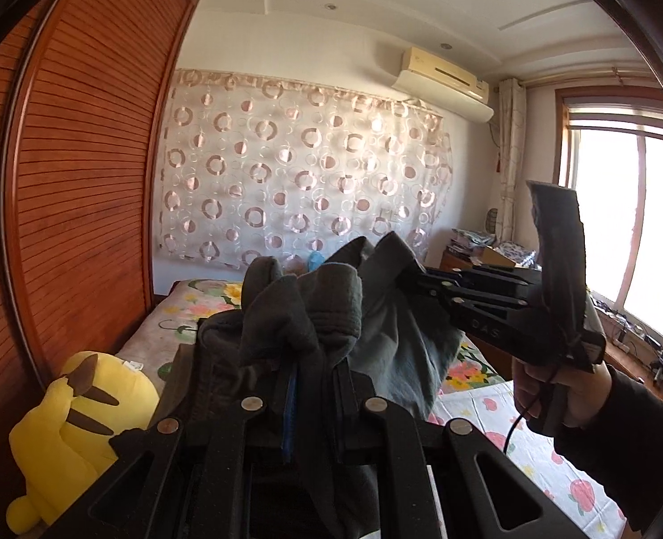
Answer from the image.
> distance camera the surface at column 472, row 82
around 5.3ft
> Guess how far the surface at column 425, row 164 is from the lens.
around 6.5ft
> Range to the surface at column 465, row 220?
around 7.2ft
